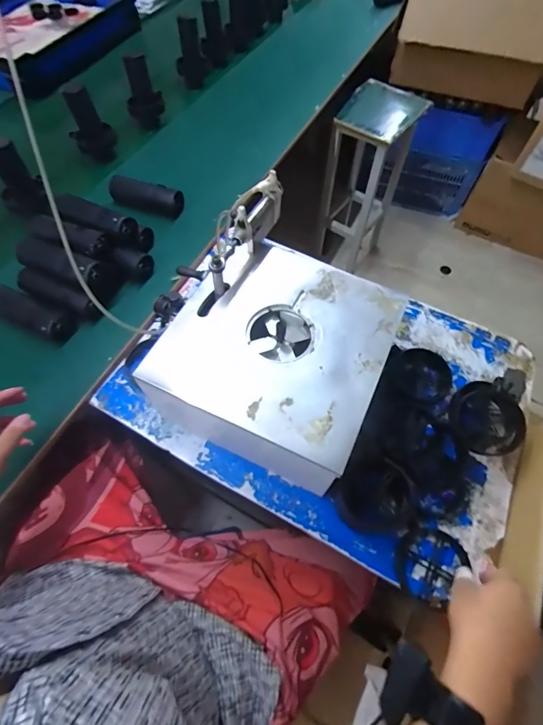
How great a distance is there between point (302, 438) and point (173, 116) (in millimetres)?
1092

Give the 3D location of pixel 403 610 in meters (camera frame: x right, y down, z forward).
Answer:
(0.266, 0.499, 0.744)

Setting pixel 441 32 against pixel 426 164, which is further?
pixel 426 164

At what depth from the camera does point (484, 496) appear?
0.58m

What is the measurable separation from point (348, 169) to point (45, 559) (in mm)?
1647

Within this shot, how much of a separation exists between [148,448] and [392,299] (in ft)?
2.79

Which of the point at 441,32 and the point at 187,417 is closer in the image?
the point at 187,417

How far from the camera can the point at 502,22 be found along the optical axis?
1316mm

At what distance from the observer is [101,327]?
27.70 inches

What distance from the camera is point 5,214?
83.8cm

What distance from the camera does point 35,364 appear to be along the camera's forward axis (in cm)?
67.0

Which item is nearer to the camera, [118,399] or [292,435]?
[292,435]

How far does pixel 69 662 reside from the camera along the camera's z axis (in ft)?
0.91

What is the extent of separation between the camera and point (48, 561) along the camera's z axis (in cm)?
56.9

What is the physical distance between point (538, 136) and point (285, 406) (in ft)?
5.25

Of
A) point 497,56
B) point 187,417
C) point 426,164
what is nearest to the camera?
point 187,417

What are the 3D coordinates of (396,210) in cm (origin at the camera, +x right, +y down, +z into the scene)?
(66.4, -80.9, 196.6)

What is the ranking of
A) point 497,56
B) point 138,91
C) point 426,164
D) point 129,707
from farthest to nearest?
1. point 426,164
2. point 497,56
3. point 138,91
4. point 129,707

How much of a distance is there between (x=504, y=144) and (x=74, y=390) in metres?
1.93

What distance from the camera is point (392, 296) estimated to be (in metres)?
0.57

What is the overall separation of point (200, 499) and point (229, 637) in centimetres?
67.7

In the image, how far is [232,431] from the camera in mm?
616

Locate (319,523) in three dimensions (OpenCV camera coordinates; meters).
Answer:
(0.071, 0.242, 0.555)
